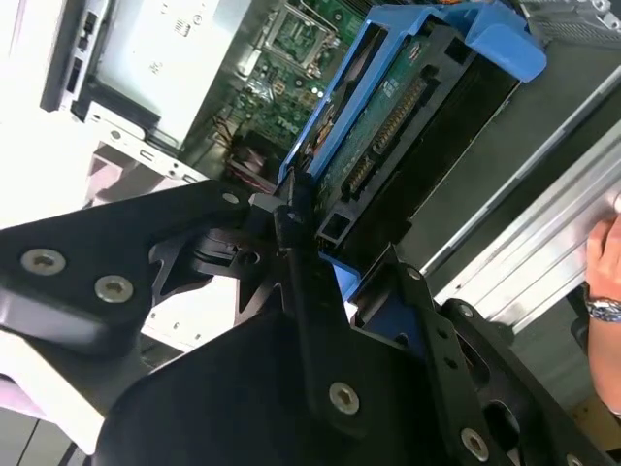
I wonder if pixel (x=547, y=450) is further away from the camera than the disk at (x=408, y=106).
No
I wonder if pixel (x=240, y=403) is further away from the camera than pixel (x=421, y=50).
No
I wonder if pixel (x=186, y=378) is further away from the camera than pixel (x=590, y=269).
No
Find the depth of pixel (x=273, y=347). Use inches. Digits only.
3.0
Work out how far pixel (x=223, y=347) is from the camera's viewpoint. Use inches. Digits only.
2.8
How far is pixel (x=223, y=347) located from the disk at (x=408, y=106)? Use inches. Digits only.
3.2
